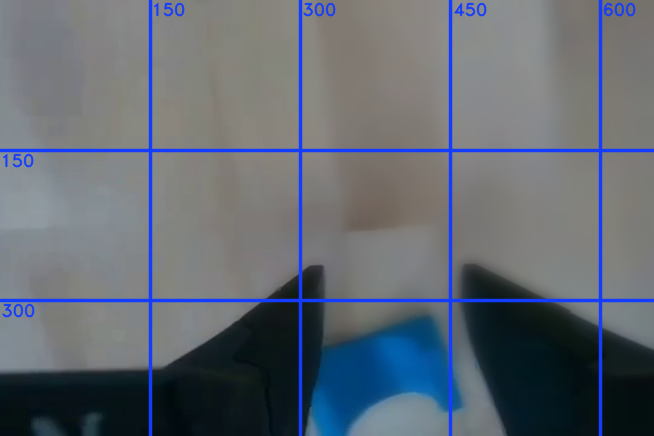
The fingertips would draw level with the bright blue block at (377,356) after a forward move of 5 centimetres.
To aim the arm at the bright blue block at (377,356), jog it 0 centimetres to the left and 7 centimetres down.
